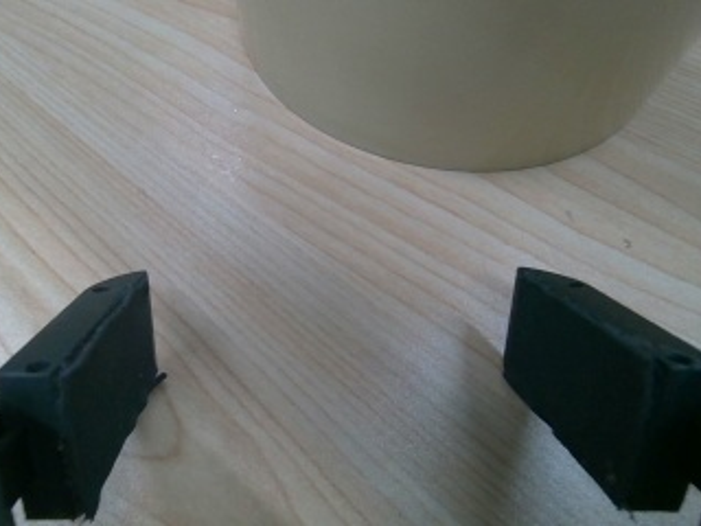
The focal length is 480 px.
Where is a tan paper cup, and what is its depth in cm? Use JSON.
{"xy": [461, 84], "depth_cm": 10.7}
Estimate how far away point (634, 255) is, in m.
0.117
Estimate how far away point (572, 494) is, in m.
0.091
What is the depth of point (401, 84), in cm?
11.1
